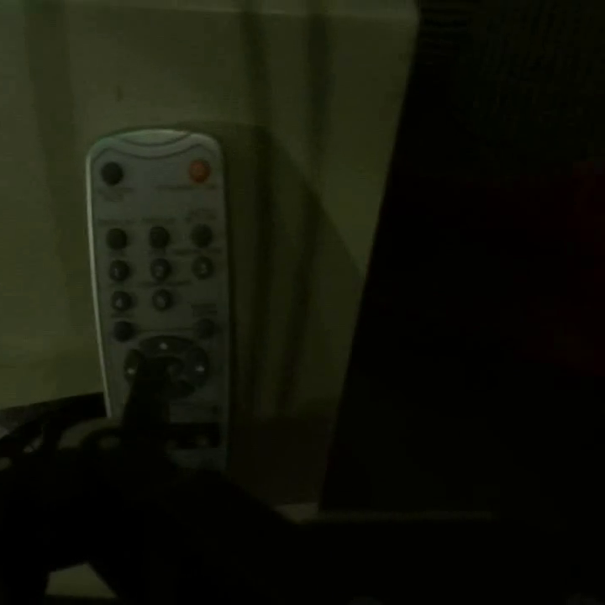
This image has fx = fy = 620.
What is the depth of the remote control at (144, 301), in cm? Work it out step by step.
Real size ≈ 4.8 cm
Endpoints: (94, 304), (230, 296)
Apparent size = √((230 - 94)² + (304 - 296)²) = 136 px
Depth = focal length × real size / apparent size = 620 × 4.8 / 136 = 21.9 cm
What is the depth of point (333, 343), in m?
0.259
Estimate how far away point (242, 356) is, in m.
0.267
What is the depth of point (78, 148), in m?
0.213
